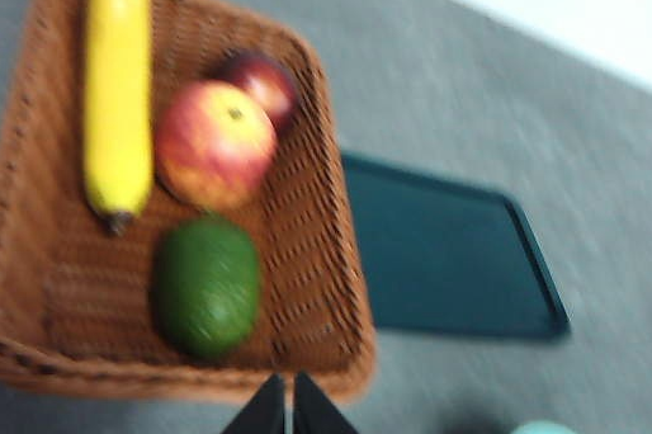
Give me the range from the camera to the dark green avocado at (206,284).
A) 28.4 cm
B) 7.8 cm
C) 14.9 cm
A)
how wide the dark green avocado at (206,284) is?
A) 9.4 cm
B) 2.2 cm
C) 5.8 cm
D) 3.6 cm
C)
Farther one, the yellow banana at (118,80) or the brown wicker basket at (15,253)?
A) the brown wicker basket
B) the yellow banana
B)
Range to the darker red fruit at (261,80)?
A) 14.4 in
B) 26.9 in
A)
